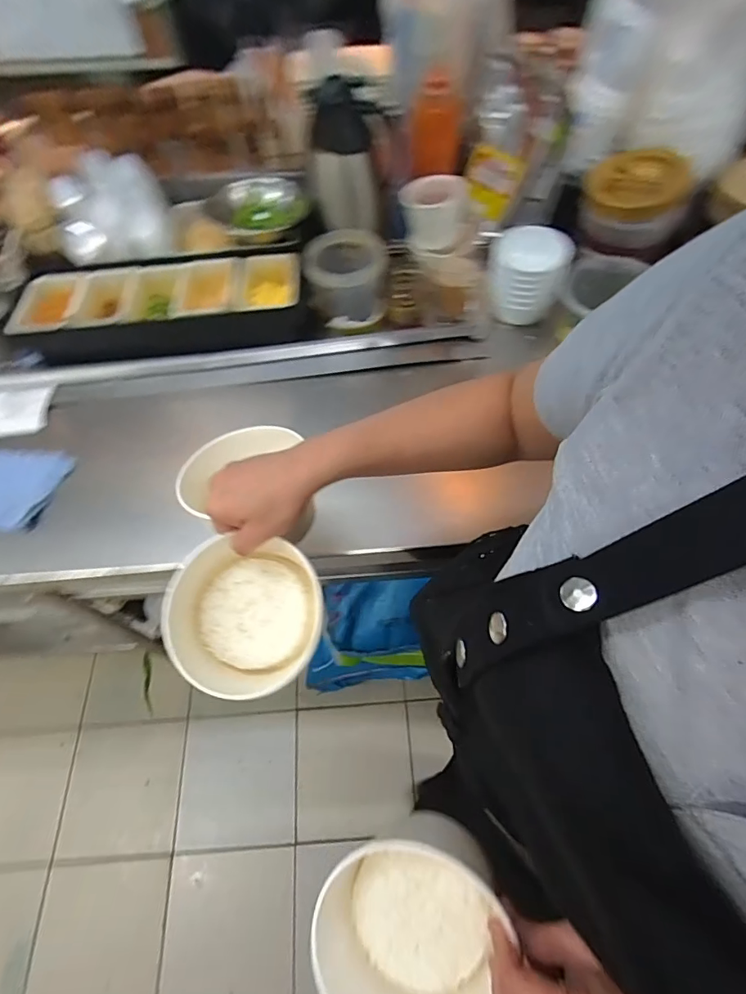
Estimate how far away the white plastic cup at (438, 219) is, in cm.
77.2
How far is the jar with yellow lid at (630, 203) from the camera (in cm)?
71.4
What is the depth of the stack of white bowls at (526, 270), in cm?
74.7
